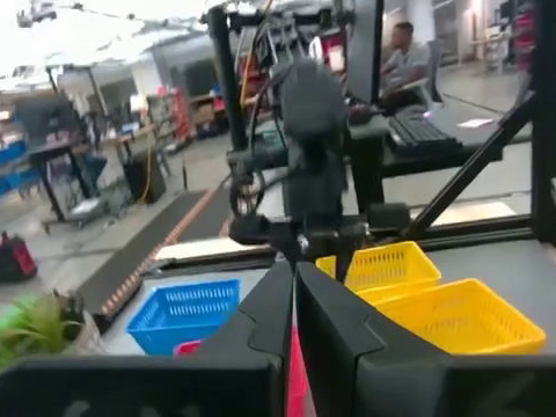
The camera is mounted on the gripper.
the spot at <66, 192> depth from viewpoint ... 4.18 m
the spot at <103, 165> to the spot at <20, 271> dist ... 1.69 m
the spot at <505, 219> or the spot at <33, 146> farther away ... the spot at <33, 146>
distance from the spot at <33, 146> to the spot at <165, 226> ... 1.67 m
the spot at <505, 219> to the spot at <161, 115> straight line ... 4.57 m
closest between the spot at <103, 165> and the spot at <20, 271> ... the spot at <20, 271>
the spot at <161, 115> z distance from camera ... 4.68 m
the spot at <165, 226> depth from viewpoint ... 3.41 m
